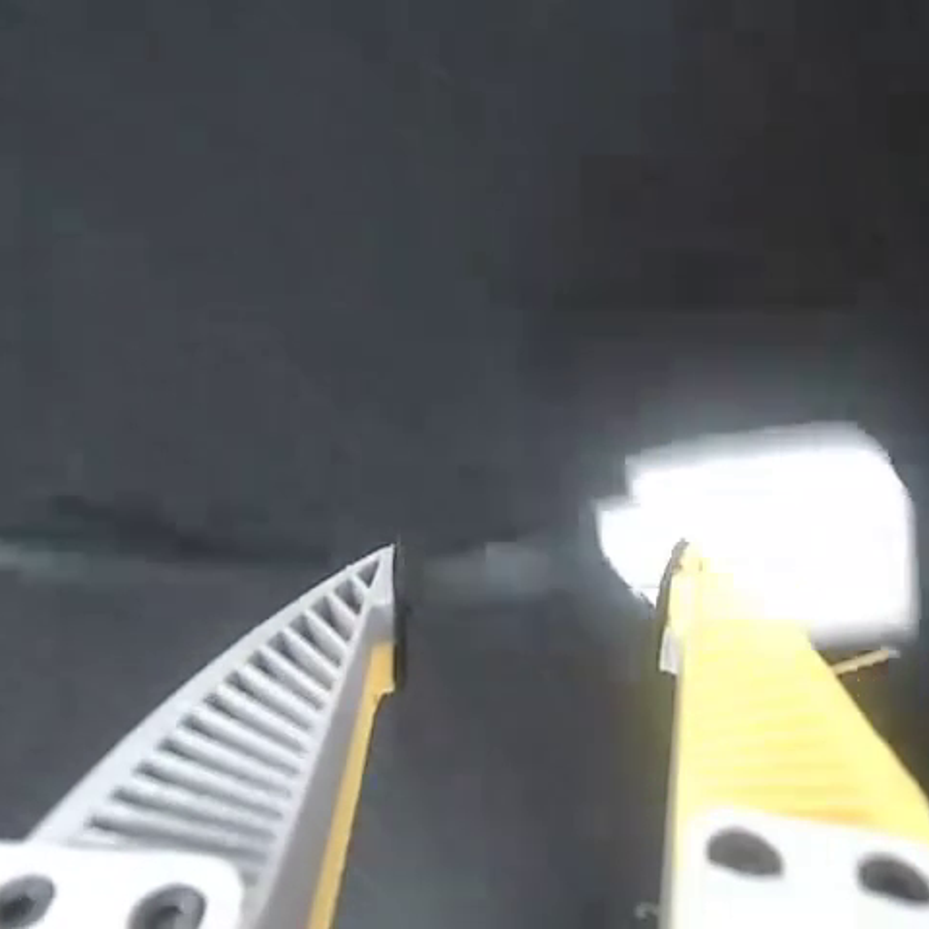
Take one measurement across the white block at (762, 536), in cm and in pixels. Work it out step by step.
Real size ~ 6.7 cm
Endpoints: (599, 541), (914, 532)
Size in pixels = sqrt((914 - 599)**2 + (541 - 532)**2) = 315 px
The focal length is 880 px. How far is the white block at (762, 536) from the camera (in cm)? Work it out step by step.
Distance from the camera = focal length * real size / size in pixels = 880 * 6.7 / 315 = 18.7 cm
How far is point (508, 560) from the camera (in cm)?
18.8
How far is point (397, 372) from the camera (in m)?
0.177
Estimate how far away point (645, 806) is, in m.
0.204
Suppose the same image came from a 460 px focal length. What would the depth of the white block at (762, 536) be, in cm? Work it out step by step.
Distance from the camera = focal length * real size / size in pixels = 460 * 6.7 / 315 = 9.8 cm
